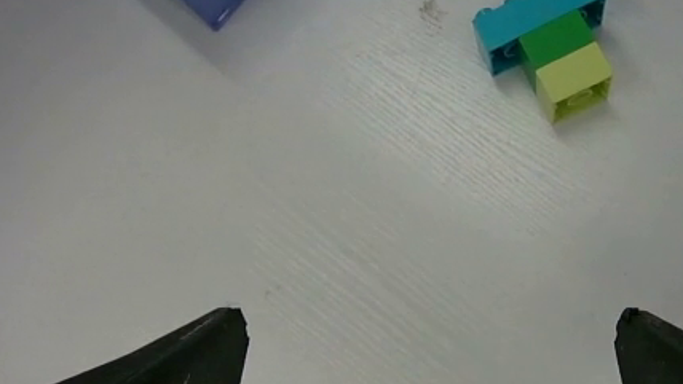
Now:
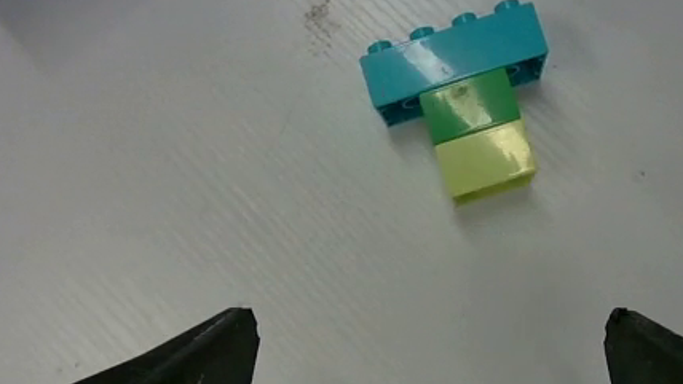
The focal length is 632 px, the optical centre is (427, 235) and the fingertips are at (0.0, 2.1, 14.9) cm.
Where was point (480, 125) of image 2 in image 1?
[567, 50]
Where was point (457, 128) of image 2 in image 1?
[550, 55]
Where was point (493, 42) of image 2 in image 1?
out of view
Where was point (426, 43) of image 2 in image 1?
[517, 3]
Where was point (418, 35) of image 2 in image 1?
[510, 0]
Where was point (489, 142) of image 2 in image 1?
[575, 59]
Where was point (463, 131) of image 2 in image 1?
[555, 56]
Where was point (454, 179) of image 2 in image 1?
[553, 90]
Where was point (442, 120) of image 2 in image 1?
[538, 52]
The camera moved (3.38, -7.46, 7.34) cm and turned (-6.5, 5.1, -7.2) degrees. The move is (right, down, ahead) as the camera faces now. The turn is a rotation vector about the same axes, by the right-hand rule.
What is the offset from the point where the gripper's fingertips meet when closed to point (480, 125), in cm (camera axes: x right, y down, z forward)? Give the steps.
Same point in image 1: (567, 50)
Lens distortion: small
With the camera's turn undone = (567, 50) rotated by (6.5, -5.1, 7.2) degrees = (540, -10)
Parallax in y = -10 − 125 = -135 px
Pixels from centre = -10 − 235 = -245 px
Depth = (focal length × move down − pixels from centre × move ahead) ÷ parallax = (632 × (-7.46) − (-245) × 7.34) ÷ (-135) = (-4714.72 − (-1798.3)) ÷ (-135) = -2916.42 ÷ (-135) = 21.6 cm
Right of the camera = (x − centre x) × depth ÷ focal length = (480 − 427) × 21.6 ÷ 632 = 1.8 cm
Down from the camera = (y − centre y) × depth ÷ focal length = (125 − 235) × 21.6 ÷ 632 = -3.8 cm
Offset = (right, down, depth) − fingertips = (1.8, -3.8, 21.6) − (0.0, 2.1, 14.9) = (1.8, -5.9, 6.7) cm
If I closed now, would that point be between the fingertips? no
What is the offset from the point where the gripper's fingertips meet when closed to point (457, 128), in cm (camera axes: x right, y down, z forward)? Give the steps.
Same point in image 1: (550, 55)
Lens distortion: small
With the camera's turn undone = (550, 55) rotated by (6.5, -5.1, 7.2) degrees = (523, -8)
Parallax in y = -8 − 128 = -136 px
Pixels from centre = -8 − 235 = -243 px
Depth = (focal length × move down − pixels from centre × move ahead) ÷ parallax = (632 × (-7.46) − (-243) × 7.34) ÷ (-136) = (-4714.72 − (-1783.62)) ÷ (-136) = -2931.1 ÷ (-136) = 21.6 cm
Right of the camera = (x − centre x) × depth ÷ focal length = (457 − 427) × 21.6 ÷ 632 = 1.0 cm
Down from the camera = (y − centre y) × depth ÷ focal length = (128 − 235) × 21.6 ÷ 632 = -3.7 cm
Offset = (right, down, depth) − fingertips = (1.0, -3.7, 21.6) − (0.0, 2.1, 14.9) = (1.0, -5.8, 6.7) cm
If I closed now, would that point be between the fingertips? no
